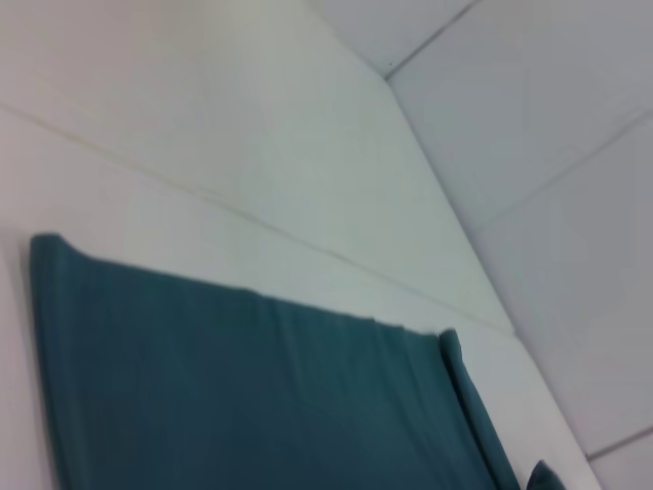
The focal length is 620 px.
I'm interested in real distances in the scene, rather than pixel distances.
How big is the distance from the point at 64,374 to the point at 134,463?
51 mm

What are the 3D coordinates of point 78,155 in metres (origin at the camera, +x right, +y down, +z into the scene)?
(-0.147, -0.057, 0.381)

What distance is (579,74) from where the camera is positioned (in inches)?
39.64

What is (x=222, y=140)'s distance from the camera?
54.5cm

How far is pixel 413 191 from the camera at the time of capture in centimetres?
94.7

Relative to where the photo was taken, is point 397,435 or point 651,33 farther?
point 651,33

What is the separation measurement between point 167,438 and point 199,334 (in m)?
0.076

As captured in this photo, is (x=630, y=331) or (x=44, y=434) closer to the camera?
(x=44, y=434)

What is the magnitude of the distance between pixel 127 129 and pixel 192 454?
237mm

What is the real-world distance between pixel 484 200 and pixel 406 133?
190 mm

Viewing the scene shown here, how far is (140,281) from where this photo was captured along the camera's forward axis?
357mm

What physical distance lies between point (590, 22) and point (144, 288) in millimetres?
933

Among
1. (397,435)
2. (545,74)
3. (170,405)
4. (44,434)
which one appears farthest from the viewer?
(545,74)

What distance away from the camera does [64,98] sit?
0.404 m

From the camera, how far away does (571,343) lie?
2.981 feet

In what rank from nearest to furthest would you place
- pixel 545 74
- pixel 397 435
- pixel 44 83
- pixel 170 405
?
pixel 170 405
pixel 44 83
pixel 397 435
pixel 545 74

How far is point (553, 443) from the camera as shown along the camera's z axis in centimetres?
78.0

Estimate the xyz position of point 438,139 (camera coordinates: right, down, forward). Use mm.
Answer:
(216, -201, 1137)

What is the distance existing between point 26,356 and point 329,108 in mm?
631

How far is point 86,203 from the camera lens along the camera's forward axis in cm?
36.3

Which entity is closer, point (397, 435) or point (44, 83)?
point (44, 83)

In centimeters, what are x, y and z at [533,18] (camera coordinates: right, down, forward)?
(36.5, -39.5, 107.5)

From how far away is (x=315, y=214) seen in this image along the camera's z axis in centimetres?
61.1
